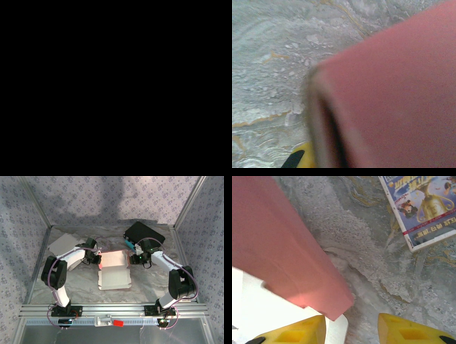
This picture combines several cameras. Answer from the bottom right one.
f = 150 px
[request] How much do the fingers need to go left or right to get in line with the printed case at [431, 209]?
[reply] Right 0.069 metres
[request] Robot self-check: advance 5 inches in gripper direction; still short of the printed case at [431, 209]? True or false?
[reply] False
